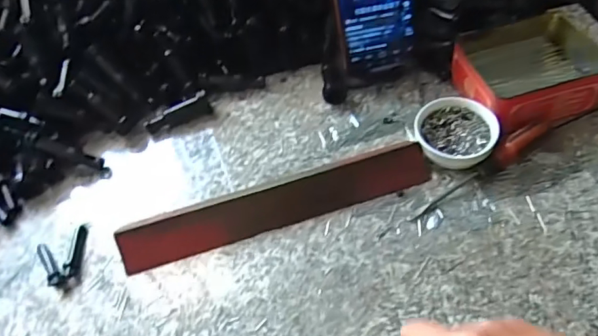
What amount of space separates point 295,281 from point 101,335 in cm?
14.7

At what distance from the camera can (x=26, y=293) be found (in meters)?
0.432

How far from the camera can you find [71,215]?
1.571ft

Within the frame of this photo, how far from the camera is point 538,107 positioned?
1.453 ft

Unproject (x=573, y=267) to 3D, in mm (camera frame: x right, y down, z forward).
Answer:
(213, 77, 376)

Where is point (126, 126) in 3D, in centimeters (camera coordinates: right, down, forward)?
(-16.5, -4.1, 51.9)

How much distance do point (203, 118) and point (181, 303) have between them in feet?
0.660

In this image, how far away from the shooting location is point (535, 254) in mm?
387

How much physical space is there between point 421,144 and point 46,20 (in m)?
0.406

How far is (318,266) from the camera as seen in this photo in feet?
1.335

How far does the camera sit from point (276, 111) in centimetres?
52.6

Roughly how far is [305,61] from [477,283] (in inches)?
11.88

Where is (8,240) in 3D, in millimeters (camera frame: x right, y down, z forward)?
(-248, 62, 470)

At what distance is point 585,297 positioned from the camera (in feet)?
1.184

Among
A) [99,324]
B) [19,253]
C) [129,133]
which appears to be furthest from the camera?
[129,133]

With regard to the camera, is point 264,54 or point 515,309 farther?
point 264,54

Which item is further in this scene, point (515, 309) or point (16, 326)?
point (16, 326)

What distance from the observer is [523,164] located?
0.439 m

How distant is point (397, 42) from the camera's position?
0.503 m

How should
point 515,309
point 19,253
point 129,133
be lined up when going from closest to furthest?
1. point 515,309
2. point 19,253
3. point 129,133

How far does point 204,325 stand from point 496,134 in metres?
0.289

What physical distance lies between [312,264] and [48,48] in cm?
35.3

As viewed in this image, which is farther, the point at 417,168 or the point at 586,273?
the point at 417,168
